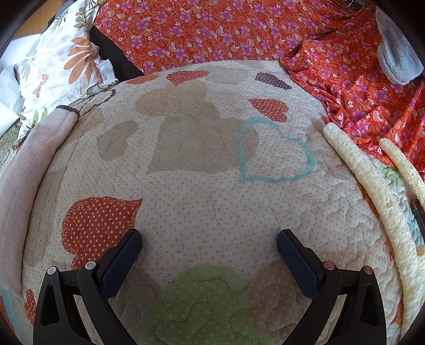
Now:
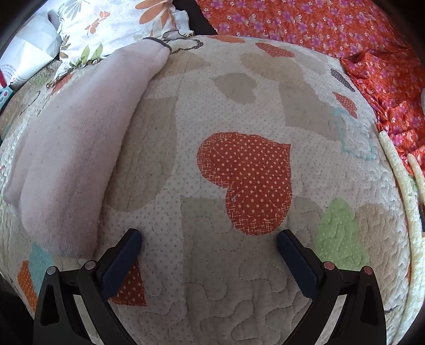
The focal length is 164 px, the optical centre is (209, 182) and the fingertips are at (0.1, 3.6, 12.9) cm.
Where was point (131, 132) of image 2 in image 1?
[35, 205]
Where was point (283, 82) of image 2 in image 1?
[171, 115]
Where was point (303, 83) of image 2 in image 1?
[200, 105]
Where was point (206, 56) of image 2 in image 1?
[107, 109]
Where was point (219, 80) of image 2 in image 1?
[103, 137]
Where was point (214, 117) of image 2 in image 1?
[81, 184]
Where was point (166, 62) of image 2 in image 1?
[72, 127]
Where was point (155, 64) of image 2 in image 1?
[57, 136]
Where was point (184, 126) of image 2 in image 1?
[61, 198]
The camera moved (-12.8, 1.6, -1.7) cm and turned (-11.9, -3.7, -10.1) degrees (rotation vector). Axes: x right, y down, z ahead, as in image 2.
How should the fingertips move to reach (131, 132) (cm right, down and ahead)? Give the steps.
Match in image 1: (35, 205)
Lens distortion: too large to triangulate
Depth by eye ≈ 14.3 cm
Right of the camera ≈ -7.8 cm
Down from the camera ≈ -5.0 cm
Offset = (right, down, depth) − fingertips = (-7.8, -5.0, 14.3) − (0.1, 3.6, 12.9) = (-7.9, -8.6, 1.4) cm
Between the fingers? no
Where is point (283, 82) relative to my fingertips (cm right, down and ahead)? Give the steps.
Match in image 1: (171, 115)
Lens distortion: too large to triangulate
Depth by eye ≈ 19.1 cm
Right of the camera ≈ 10.9 cm
Down from the camera ≈ -14.8 cm
Offset = (right, down, depth) − fingertips = (10.9, -14.8, 19.1) − (0.1, 3.6, 12.9) = (10.8, -18.4, 6.2) cm
Between the fingers? no
